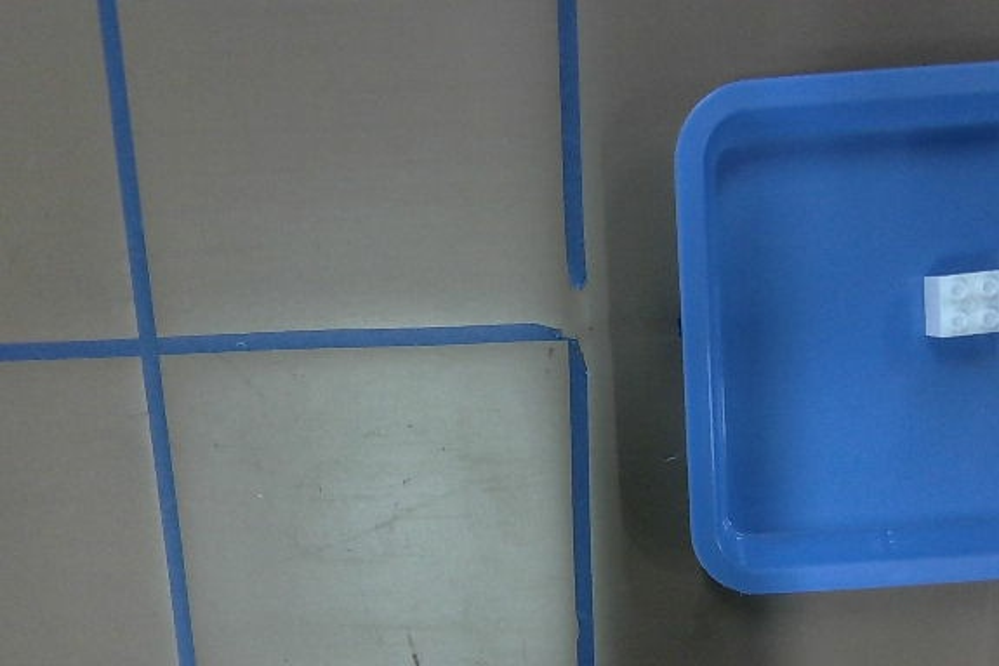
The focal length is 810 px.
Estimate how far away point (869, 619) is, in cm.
47.6
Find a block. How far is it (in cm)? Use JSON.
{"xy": [959, 301], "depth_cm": 41.9}
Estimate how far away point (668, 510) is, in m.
0.466
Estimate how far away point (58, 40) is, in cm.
42.5
